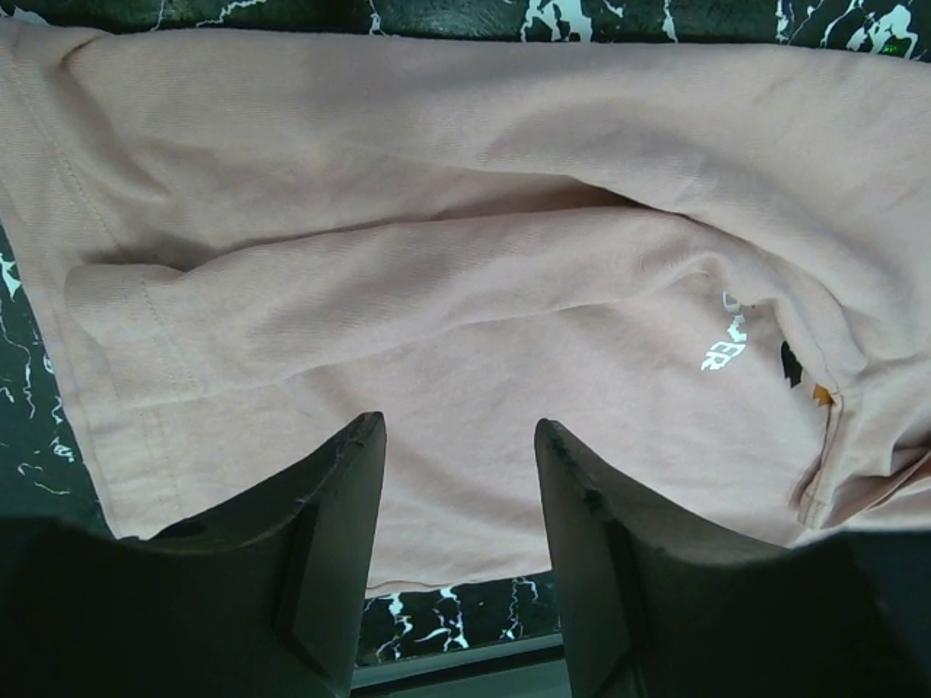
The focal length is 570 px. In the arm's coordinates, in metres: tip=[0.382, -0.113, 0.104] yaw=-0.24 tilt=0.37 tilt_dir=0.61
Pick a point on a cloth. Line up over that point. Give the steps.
Cloth: pixel (280, 236)
Spot straight below the gripper: (415, 305)
Offset right in the image ~ -0.044 m
Offset up in the image ~ 0.026 m
Image right, in the arm's axes = (cos(yaw), sin(yaw)) = (cos(-0.24), sin(-0.24)) = (0.971, -0.238)
Image up, in the arm's axes = (-sin(yaw), cos(yaw)) = (0.238, 0.971)
Move = offset right * image right + offset up * image up = -0.044 * (0.971, -0.238) + 0.026 * (0.238, 0.971) = (-0.037, 0.036) m
Target = tip + move = (0.382, -0.113) + (-0.037, 0.036) = (0.345, -0.077) m
Distance to move = sqrt((-0.037)**2 + 0.036**2) = 0.052 m
Lined up before moving (within 0.02 m)? 0.052 >= 0.02, so no
